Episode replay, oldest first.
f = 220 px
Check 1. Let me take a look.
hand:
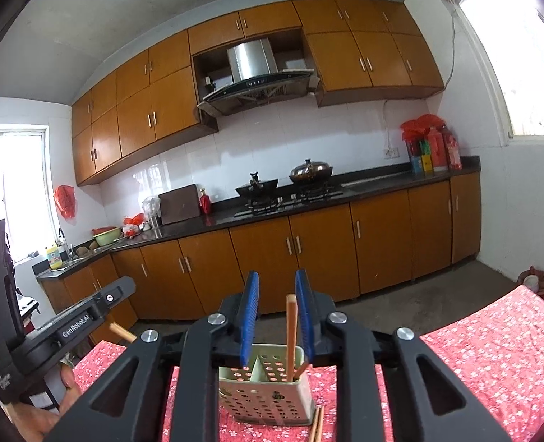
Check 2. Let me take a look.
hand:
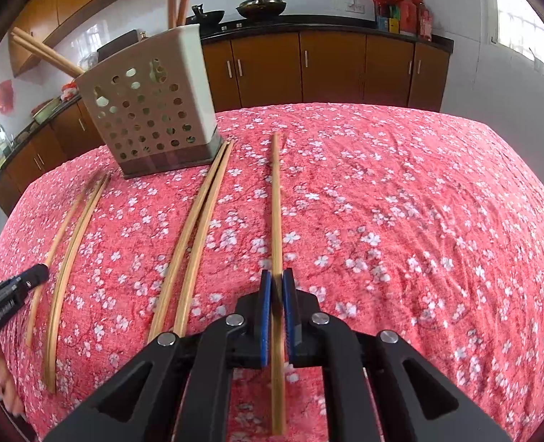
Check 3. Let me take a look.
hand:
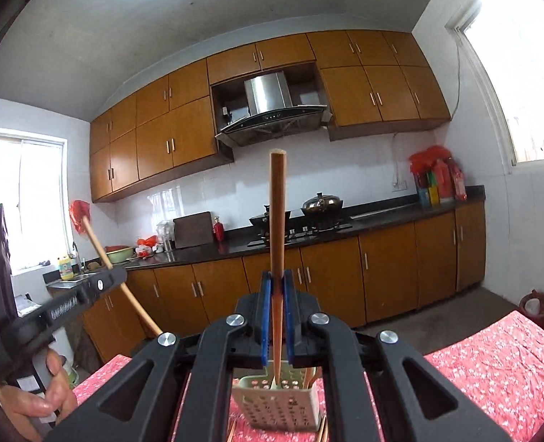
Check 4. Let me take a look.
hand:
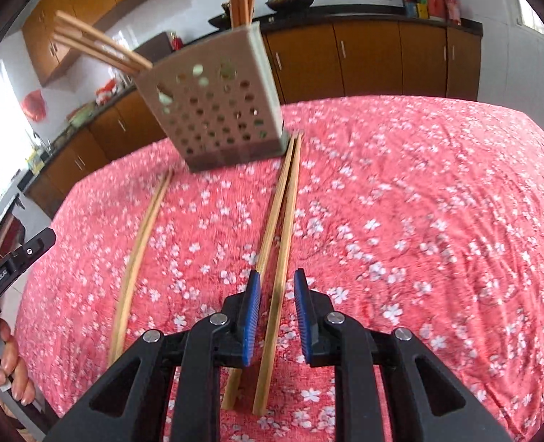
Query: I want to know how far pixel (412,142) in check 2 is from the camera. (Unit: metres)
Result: 0.2 meters
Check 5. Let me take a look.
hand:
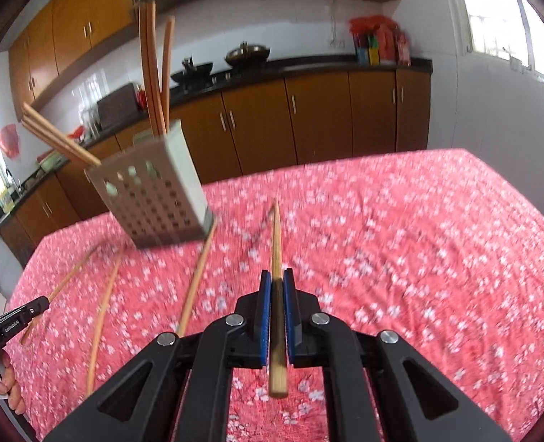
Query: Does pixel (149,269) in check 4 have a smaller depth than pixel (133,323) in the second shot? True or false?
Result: false
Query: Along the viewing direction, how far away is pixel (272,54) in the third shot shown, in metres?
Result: 1.4 meters
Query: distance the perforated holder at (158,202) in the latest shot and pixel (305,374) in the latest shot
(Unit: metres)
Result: 0.2 meters
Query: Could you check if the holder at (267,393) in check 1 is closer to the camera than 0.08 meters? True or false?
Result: false
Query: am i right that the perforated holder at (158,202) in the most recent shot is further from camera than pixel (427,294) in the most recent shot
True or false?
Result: true
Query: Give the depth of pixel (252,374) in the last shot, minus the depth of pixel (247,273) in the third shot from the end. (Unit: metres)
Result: -1.2 meters
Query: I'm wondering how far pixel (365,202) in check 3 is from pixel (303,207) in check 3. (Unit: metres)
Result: 0.6 meters
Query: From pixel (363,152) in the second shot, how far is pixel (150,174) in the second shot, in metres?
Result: 0.2 meters
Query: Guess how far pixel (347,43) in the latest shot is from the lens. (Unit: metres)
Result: 1.3 meters
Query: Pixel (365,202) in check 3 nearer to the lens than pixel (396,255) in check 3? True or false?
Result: false
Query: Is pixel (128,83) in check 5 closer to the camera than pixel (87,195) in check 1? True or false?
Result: true
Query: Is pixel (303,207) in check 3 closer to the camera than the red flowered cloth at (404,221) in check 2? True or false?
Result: false
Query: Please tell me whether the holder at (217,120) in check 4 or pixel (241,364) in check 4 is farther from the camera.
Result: the holder at (217,120) in check 4
